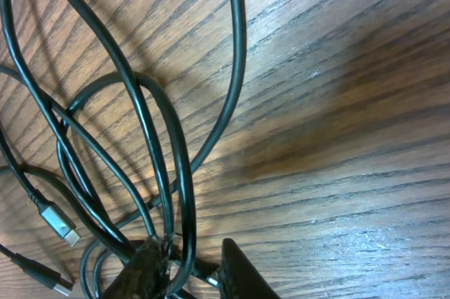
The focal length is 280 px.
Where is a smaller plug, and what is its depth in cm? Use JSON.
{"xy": [41, 274], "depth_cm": 20.4}
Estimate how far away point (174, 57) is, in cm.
10.8
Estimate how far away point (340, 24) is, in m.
0.081
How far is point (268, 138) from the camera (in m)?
0.104
